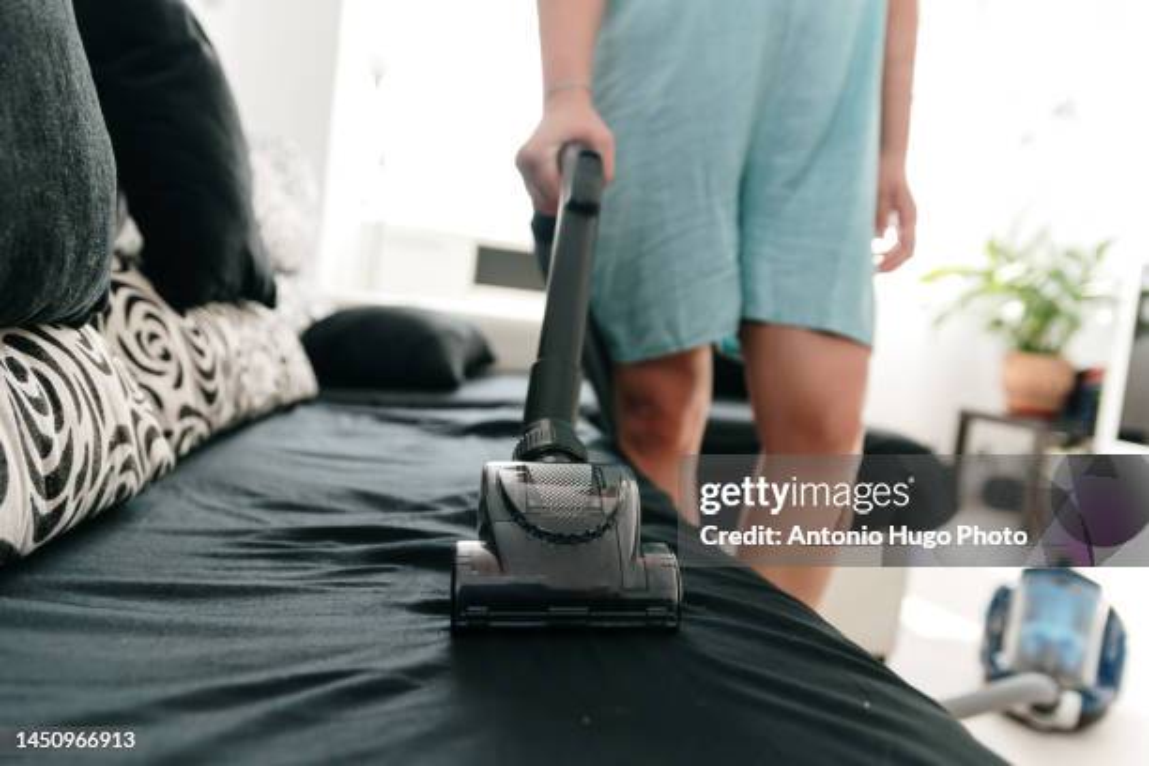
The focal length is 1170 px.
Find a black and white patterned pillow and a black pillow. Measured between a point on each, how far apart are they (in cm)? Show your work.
Black and white patterned pillow: at (203, 357), depth ≈ 134.9 cm
Black pillow: at (395, 350), depth ≈ 213.4 cm
Gap across the image ≈ 10.5 cm
Depth gap = 213.4 − 134.9 = 78.5 cm
Total distance = √(gap across the image² + depth gap²) = √(10.5² + 78.5²) = 79.2 cm
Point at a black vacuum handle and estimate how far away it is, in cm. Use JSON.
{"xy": [564, 308], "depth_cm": 103.8}
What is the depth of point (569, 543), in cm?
83.7
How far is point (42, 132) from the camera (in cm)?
83.1
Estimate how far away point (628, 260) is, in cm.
130.6
